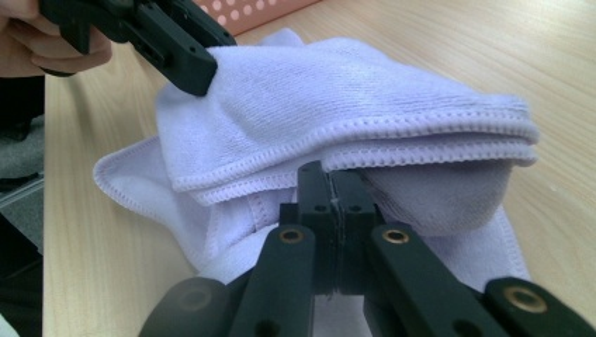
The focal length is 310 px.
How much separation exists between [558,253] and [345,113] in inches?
5.57

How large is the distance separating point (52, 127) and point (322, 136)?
29.8 cm

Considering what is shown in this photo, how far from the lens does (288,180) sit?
111 millimetres

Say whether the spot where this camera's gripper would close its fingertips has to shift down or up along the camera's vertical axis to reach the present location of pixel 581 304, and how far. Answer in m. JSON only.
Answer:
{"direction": "down", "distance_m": 0.054}

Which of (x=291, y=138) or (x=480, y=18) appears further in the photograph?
(x=480, y=18)

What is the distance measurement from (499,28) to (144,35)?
0.975ft

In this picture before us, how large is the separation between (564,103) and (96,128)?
0.37 meters

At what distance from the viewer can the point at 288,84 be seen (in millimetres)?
123

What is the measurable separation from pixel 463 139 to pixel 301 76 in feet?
0.21

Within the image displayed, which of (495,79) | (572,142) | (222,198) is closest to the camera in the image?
(222,198)

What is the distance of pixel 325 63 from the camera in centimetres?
11.6

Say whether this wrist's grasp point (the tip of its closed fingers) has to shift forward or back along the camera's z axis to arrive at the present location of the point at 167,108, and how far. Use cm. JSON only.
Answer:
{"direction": "forward", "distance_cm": 4.0}

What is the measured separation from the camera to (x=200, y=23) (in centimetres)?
16.2

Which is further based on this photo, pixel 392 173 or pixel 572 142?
pixel 572 142

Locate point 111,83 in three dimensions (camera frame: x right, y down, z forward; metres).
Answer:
(-0.191, -0.087, 0.313)

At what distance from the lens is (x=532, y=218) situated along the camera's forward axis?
163 millimetres

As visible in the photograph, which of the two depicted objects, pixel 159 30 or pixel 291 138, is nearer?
pixel 291 138

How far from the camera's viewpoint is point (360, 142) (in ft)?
0.31

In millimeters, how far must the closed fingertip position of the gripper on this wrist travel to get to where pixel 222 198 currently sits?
38

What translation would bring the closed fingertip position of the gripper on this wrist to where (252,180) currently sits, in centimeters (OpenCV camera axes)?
(-2.6, -0.2, 0.1)

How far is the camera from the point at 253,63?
133 millimetres

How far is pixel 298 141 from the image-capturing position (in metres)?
0.10

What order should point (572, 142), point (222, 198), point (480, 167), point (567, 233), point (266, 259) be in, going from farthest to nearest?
point (572, 142) > point (567, 233) > point (222, 198) > point (480, 167) > point (266, 259)

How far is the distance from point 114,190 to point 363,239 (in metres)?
0.17

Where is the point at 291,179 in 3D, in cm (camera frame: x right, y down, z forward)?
(-0.2, 0.4, 11.1)

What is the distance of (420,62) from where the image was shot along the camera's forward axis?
0.26 meters

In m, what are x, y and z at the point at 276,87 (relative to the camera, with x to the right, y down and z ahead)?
(-0.009, -0.033, 0.124)
